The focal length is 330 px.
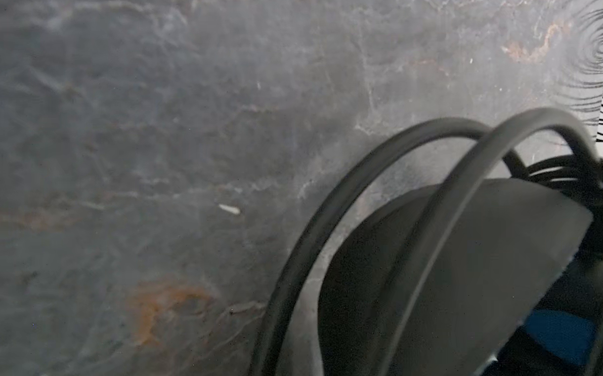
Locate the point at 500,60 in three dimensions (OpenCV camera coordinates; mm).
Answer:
(121, -71, 196)

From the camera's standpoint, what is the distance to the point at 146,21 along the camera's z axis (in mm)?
73

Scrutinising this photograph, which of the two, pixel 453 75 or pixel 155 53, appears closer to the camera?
pixel 155 53

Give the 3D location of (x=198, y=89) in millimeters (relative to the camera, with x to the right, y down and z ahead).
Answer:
(-22, -20, 80)

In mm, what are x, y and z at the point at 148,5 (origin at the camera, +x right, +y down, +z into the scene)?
(-30, -33, 73)

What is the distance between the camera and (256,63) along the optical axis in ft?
0.293

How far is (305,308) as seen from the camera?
0.105m

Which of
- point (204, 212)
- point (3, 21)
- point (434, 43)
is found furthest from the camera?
point (434, 43)

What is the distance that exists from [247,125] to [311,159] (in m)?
0.023

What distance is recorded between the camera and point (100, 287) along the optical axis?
2.72 inches

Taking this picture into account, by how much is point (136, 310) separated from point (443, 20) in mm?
156

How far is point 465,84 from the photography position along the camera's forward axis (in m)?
0.167

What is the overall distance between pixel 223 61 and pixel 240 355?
71 mm

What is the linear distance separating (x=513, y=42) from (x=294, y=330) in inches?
8.51

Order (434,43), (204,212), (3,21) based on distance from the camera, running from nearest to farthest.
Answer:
(3,21), (204,212), (434,43)

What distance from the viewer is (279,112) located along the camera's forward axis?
9.5 centimetres

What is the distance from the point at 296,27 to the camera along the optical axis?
3.82 inches

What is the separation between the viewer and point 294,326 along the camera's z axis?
0.102 m

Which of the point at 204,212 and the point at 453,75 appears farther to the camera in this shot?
the point at 453,75

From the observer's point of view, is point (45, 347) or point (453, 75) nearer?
point (45, 347)

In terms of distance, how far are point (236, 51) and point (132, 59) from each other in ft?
0.078

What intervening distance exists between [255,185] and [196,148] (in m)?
0.017

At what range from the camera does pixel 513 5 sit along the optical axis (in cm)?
20.1
